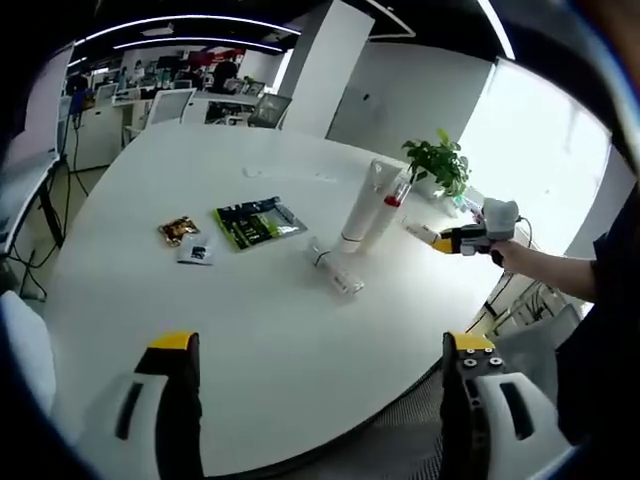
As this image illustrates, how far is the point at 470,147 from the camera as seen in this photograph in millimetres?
1889

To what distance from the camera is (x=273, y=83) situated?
447.1cm

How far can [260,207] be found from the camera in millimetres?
423

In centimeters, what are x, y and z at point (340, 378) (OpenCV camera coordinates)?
(2.0, 17.0, 21.8)

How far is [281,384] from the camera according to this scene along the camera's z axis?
192 millimetres

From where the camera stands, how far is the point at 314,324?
0.269 meters

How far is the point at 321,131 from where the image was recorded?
9.482 ft

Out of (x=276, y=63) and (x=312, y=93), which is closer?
(x=312, y=93)

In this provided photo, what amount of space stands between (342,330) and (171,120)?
6.341 ft

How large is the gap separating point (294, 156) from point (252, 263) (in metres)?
0.556

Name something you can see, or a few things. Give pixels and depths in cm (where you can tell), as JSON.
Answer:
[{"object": "green sachet", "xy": [256, 221], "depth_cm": 38.6}, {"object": "brown sachet", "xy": [179, 231], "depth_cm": 29.9}, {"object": "potted plant", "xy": [435, 165], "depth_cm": 88.0}, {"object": "clear bottle", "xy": [334, 270]}, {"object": "small white sachet", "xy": [195, 253], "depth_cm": 28.1}, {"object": "small tube", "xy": [421, 232], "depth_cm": 41.1}]

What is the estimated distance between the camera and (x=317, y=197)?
21.46 inches

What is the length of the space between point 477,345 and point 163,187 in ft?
1.827

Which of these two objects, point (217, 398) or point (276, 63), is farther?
point (276, 63)

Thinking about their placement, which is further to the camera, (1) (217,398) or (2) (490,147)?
(2) (490,147)

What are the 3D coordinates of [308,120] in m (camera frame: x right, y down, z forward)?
(-0.223, -1.706, 2.667)

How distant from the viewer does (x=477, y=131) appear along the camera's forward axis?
1.758 metres

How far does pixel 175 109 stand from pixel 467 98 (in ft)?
10.132
